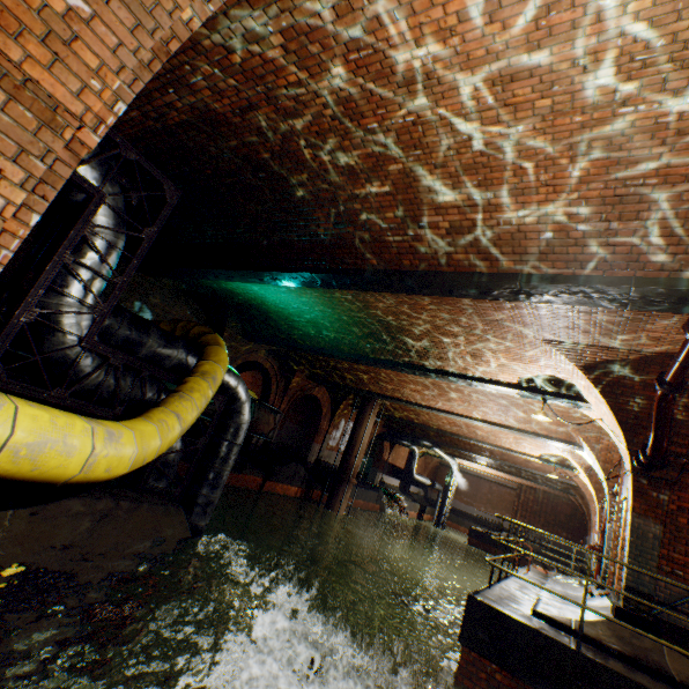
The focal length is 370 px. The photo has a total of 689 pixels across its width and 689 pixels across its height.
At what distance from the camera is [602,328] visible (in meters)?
6.35

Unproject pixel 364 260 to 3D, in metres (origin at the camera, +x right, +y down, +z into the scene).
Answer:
(0.35, -1.48, 6.47)

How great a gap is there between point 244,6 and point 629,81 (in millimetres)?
3325

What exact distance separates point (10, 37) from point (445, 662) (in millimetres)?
8878

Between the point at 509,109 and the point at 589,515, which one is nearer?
the point at 509,109

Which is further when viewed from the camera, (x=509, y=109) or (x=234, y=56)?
(x=234, y=56)

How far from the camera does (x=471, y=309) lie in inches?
282

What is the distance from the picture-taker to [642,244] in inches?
164

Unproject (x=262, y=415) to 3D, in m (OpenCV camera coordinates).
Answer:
(-2.81, 2.42, 12.69)

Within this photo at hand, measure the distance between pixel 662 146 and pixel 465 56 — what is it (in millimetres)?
1957

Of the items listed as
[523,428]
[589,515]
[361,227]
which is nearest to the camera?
[361,227]

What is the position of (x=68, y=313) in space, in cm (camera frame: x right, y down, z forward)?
(-282, -32, 372)

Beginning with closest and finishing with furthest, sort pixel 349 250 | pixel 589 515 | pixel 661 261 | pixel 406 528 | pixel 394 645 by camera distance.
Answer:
pixel 661 261 < pixel 349 250 < pixel 394 645 < pixel 589 515 < pixel 406 528

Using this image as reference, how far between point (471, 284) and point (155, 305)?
1159cm

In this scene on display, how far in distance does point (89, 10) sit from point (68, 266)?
246 cm

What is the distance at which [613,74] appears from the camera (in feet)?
9.75

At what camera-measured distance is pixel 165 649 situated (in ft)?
7.29

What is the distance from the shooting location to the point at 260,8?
10.5ft

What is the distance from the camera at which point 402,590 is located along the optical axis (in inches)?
984

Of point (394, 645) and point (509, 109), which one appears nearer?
point (509, 109)

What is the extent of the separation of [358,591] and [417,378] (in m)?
14.6

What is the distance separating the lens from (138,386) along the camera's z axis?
4429 mm

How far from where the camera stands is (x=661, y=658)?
19.6 feet
